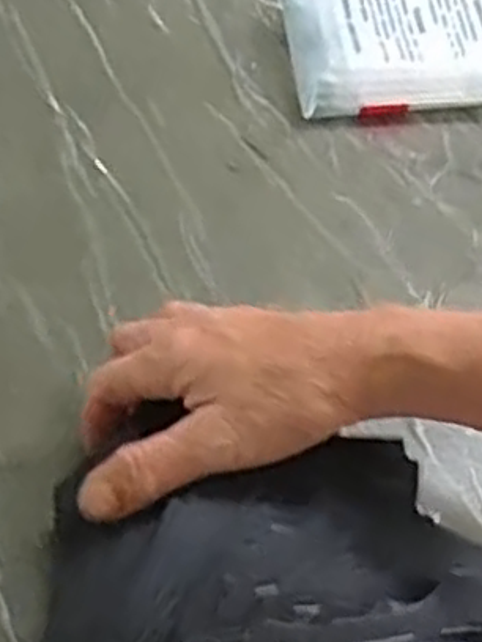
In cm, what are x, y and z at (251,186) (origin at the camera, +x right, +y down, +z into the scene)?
(0.6, -6.9, 51.9)

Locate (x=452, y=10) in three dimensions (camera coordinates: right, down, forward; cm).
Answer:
(12.0, -17.5, 56.3)

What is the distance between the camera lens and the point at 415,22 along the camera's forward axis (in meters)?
0.56

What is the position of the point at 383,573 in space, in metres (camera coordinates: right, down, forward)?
(0.050, 0.089, 0.344)

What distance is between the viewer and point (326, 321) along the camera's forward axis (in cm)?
35.9

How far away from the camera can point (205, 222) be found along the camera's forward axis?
0.50 meters

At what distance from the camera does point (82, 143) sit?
53.5cm

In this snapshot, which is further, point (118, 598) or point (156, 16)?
point (156, 16)

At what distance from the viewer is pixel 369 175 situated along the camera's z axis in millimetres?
521

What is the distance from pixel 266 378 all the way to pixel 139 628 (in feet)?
0.31

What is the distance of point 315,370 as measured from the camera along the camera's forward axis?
0.34 m

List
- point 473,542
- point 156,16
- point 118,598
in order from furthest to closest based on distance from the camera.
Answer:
point 156,16, point 473,542, point 118,598

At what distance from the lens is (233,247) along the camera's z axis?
0.49m

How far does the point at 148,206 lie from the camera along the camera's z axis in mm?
509

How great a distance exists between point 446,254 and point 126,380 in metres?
0.19

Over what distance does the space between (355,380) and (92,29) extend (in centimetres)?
34.4

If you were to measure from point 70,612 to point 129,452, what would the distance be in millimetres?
59

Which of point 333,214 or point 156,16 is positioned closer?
point 333,214

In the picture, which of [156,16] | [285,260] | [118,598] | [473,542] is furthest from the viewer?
[156,16]

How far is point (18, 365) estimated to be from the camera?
44.7 centimetres

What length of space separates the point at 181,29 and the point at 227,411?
1.059 feet

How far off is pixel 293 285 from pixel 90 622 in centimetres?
19.6

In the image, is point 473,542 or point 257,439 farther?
point 473,542
